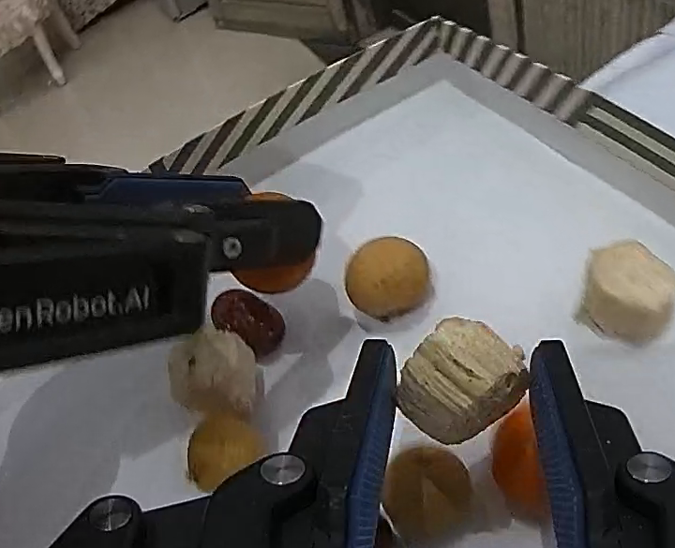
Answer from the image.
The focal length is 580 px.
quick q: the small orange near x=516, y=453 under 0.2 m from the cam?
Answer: Yes.
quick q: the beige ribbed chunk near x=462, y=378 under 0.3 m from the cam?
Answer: Yes.
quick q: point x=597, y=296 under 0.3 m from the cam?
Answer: Yes.
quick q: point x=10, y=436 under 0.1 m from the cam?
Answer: No.
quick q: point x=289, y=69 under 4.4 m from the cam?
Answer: Yes.
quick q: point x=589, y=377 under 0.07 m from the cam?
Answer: No.
